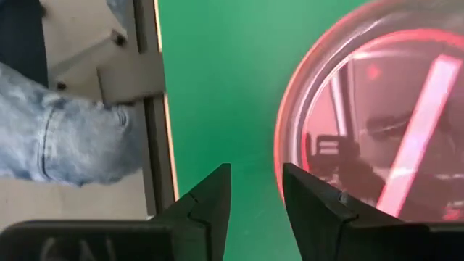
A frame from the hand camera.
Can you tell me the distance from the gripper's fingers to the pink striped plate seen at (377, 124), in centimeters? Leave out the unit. 8.4
